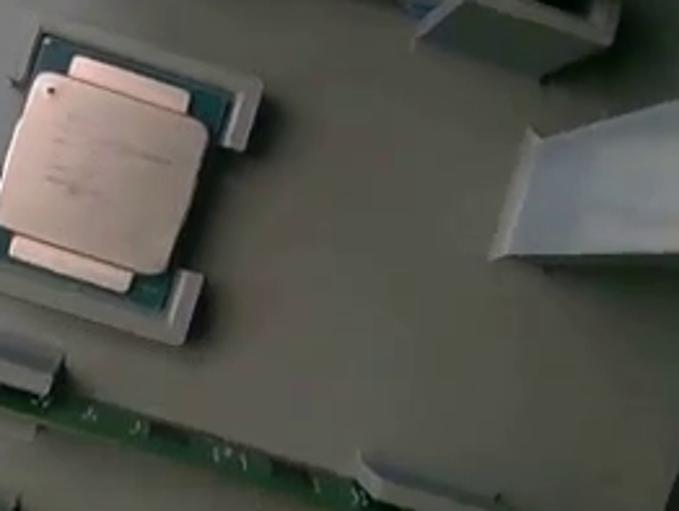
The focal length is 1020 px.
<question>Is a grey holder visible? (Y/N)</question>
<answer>Y</answer>
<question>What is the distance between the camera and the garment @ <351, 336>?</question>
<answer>No garment in view</answer>
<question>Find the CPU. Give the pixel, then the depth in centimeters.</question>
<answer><94, 164>, 22.6 centimetres</answer>
